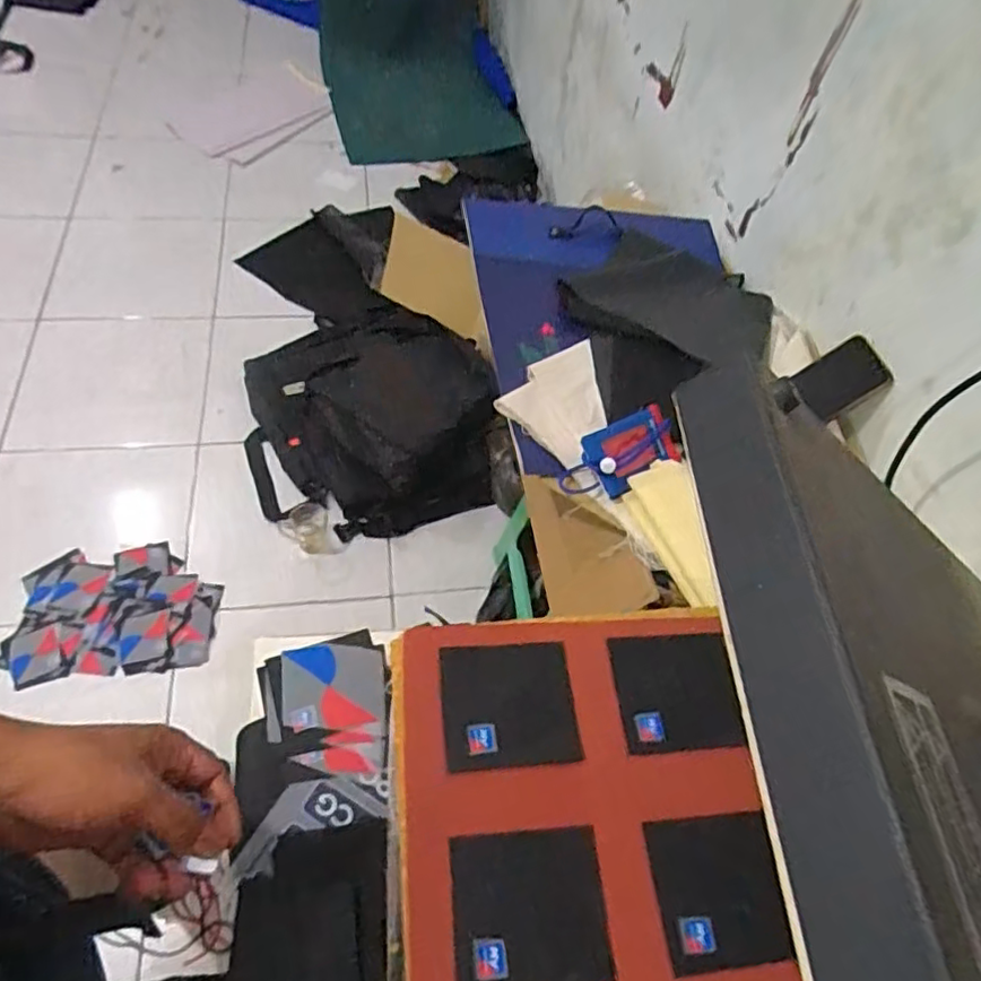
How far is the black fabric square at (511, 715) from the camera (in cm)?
51.7
